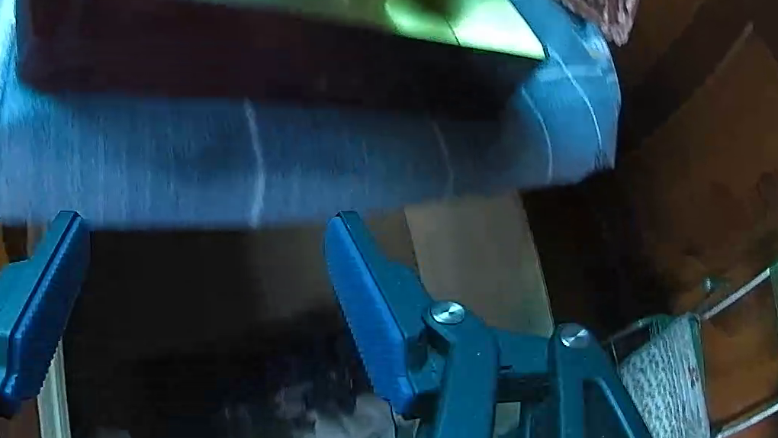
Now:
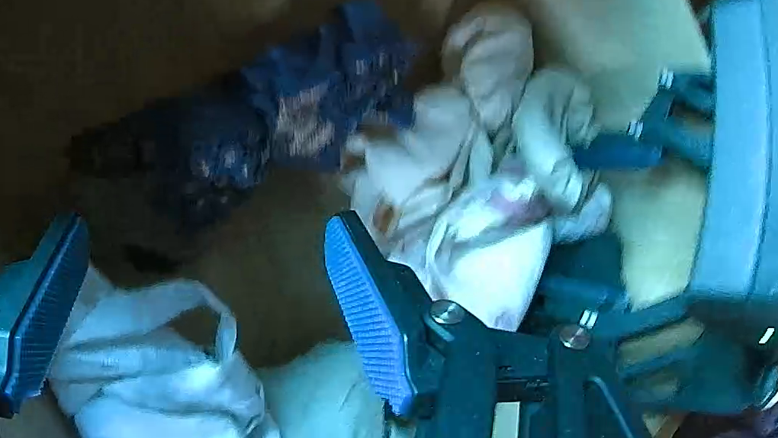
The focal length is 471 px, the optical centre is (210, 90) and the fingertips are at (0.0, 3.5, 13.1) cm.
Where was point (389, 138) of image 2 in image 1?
[334, 417]
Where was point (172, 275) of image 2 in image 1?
out of view
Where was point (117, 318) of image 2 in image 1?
out of view
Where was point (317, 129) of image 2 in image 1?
[296, 406]
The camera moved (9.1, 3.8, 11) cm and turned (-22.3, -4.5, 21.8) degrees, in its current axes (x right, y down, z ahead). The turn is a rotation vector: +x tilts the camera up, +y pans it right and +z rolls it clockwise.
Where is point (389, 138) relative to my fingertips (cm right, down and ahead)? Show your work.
In image 1: (334, 417)
Lens distortion: too large to triangulate
Estimated depth ≈ 21.3 cm
Right of the camera ≈ 8.5 cm
Down from the camera ≈ 2.3 cm
Offset = (right, down, depth) - fingertips = (8.5, 2.3, 21.3) - (0.0, 3.5, 13.1) = (8.5, -1.2, 8.2) cm
Between the fingers? no
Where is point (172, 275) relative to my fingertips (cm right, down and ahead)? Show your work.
In image 1: out of view, so can't triangulate
Estimated depth ≈ 21.7 cm
Right of the camera ≈ -1.9 cm
Down from the camera ≈ 9.0 cm
Offset = (right, down, depth) - fingertips = (-1.9, 9.0, 21.7) - (0.0, 3.5, 13.1) = (-1.9, 5.5, 8.6) cm
Between the fingers? no
